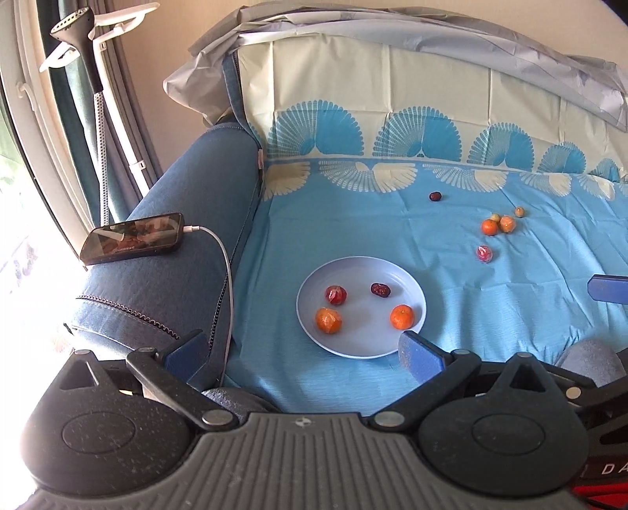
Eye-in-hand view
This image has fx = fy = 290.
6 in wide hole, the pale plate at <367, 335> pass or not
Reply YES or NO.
NO
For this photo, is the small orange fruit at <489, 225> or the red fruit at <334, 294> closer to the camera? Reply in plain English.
That would be the red fruit.
